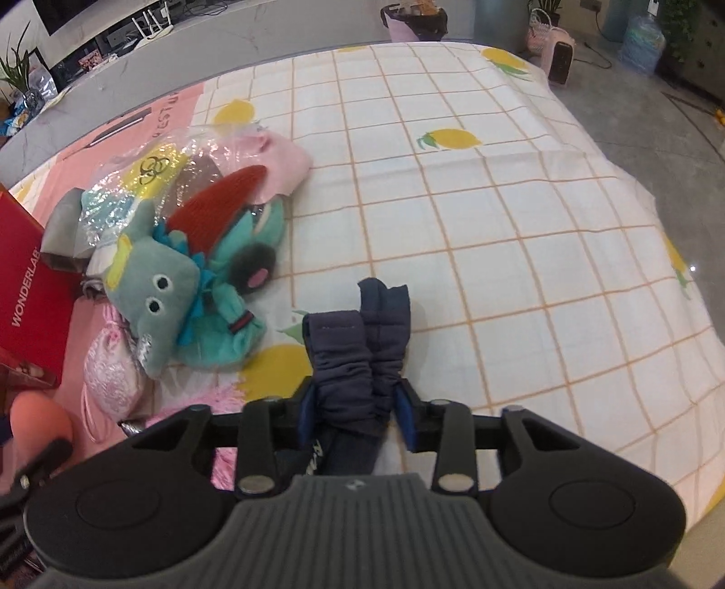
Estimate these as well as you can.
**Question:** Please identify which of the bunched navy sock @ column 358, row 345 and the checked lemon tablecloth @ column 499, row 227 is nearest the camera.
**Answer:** the bunched navy sock

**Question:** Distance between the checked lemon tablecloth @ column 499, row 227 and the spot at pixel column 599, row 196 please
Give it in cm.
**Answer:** 10 cm

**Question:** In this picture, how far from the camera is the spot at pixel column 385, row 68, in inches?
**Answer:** 12 in

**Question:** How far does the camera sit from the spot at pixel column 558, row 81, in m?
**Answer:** 0.94 m

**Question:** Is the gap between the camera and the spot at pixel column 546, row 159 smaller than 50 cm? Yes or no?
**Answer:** yes

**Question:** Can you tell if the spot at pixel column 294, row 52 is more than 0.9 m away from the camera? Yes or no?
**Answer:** yes

